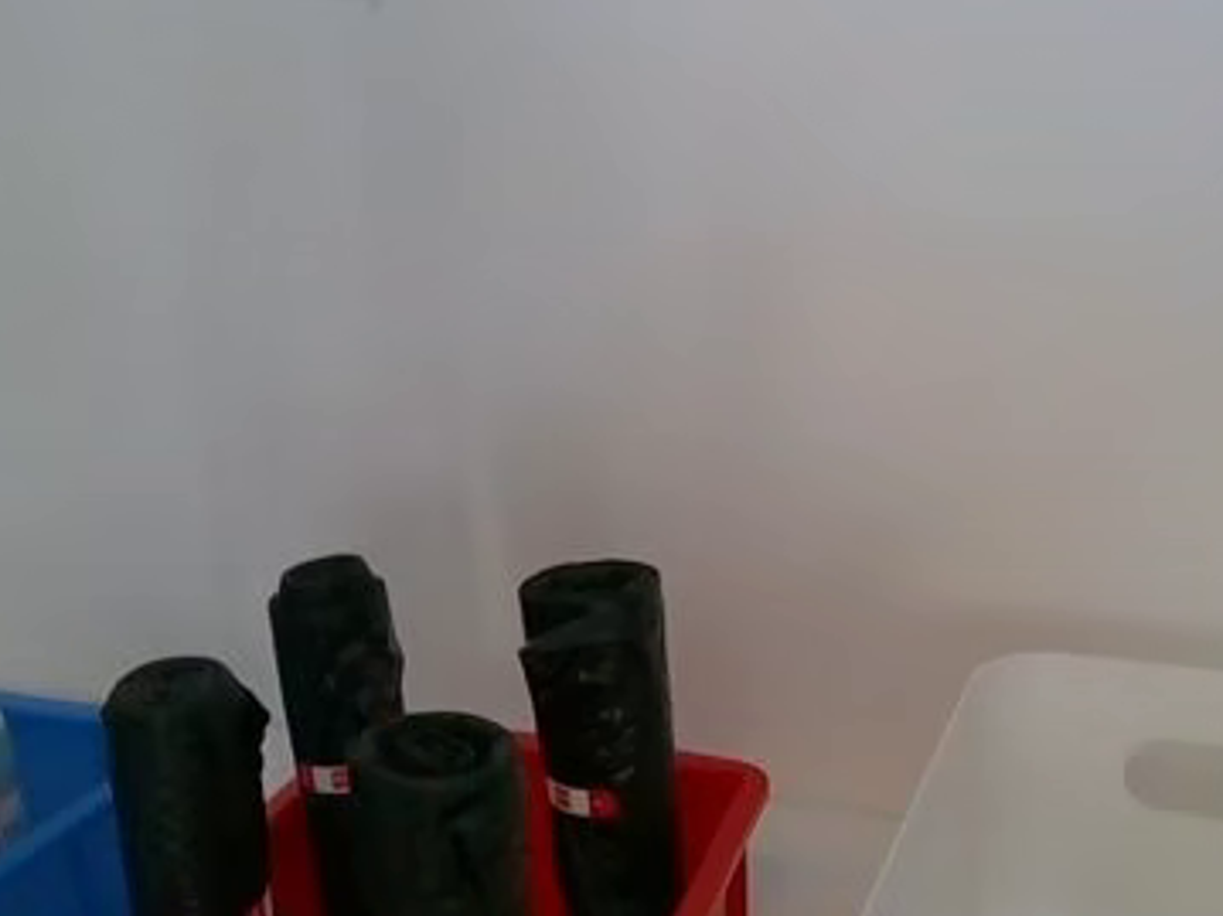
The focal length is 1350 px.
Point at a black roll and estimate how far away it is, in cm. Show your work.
Pixel: (594, 618)
Opposite edges: (550, 787), (672, 777)
Size in the image = √((672 − 550)² + (787 − 777)²) = 122 px
Actual size ≈ 4.2 cm
Distance from the camera = focal length × actual size ÷ size in the image = 1350 × 4.2 ÷ 122 = 46.5 cm
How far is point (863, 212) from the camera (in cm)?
52.7
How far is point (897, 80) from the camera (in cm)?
50.5
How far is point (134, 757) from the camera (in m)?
0.361
